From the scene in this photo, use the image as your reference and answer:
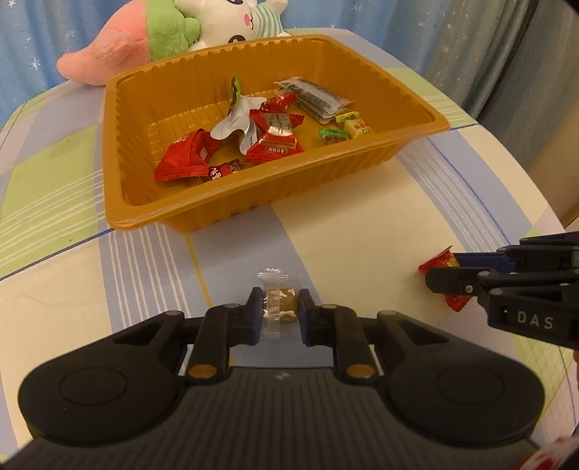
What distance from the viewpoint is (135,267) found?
0.593 ft

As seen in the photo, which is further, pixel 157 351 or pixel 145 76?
pixel 145 76

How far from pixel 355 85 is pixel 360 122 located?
5.0 cm

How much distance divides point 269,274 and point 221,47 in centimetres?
24.6

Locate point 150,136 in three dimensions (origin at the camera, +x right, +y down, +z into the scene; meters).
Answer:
(-0.140, -0.099, 0.250)

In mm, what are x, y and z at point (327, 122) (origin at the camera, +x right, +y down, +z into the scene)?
(48, -115, 269)

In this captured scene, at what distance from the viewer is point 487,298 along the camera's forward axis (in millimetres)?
112

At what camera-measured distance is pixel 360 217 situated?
8.64 inches

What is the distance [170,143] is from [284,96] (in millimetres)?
129

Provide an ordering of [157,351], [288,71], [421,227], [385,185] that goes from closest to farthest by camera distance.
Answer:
[157,351] → [421,227] → [385,185] → [288,71]

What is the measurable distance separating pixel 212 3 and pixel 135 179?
30.1 centimetres

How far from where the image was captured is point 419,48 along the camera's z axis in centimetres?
62.4

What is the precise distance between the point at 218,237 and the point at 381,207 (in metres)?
0.14

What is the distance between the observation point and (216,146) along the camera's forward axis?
0.23 m

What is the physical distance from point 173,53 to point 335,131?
0.24 metres

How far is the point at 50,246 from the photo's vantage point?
0.587 feet

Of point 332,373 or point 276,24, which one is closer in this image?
point 332,373

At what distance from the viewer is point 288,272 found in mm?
189

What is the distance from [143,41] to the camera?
242mm

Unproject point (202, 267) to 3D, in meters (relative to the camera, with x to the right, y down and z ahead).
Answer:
(-0.058, 0.027, 0.187)

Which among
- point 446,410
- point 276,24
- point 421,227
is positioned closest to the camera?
point 446,410

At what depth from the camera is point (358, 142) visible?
165 mm

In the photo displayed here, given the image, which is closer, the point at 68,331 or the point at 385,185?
the point at 68,331
